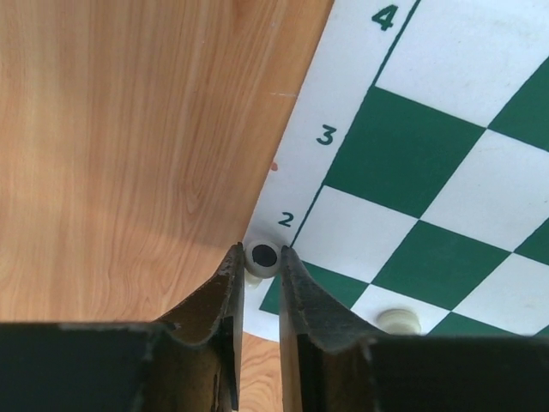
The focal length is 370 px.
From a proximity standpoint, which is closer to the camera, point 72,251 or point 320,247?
point 320,247

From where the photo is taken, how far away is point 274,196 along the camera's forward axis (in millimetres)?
136

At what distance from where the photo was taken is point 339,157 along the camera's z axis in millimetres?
123

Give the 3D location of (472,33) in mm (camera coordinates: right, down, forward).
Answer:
(51, -45, 97)

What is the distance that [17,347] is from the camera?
0.033m

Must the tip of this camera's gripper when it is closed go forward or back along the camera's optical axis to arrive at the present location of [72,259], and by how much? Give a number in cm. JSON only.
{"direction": "forward", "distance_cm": 2.6}

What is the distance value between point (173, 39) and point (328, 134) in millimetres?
55

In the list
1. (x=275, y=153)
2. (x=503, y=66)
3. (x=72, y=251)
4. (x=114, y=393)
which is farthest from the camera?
(x=72, y=251)

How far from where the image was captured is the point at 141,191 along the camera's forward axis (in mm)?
145

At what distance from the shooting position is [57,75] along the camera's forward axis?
0.122m

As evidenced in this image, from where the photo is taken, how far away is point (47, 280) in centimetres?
18.8

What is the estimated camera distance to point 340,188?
0.427ft

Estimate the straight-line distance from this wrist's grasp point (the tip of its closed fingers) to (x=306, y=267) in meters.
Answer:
0.019

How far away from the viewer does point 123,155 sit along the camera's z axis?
0.136 metres

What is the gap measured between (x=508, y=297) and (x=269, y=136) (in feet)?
0.376

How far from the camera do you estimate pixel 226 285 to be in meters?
0.099

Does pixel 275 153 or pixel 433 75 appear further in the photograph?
pixel 275 153

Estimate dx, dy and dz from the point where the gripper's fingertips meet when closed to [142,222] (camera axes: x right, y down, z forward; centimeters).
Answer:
(-5.1, -1.2, 0.5)

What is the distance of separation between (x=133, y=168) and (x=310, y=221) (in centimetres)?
7.0

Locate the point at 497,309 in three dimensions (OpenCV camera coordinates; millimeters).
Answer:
(91, 42, 153)

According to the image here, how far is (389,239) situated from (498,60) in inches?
2.66

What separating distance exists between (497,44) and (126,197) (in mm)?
134

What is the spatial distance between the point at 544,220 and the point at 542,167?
0.021m

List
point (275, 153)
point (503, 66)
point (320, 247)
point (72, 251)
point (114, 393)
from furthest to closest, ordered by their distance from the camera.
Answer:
point (72, 251)
point (320, 247)
point (275, 153)
point (503, 66)
point (114, 393)

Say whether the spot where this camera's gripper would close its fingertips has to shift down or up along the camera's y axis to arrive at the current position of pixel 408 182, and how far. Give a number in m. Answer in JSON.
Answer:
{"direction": "up", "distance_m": 0.027}

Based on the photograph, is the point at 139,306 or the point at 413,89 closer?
the point at 413,89

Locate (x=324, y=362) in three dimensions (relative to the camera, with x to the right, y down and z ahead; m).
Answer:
(0.006, 0.019, 0.046)
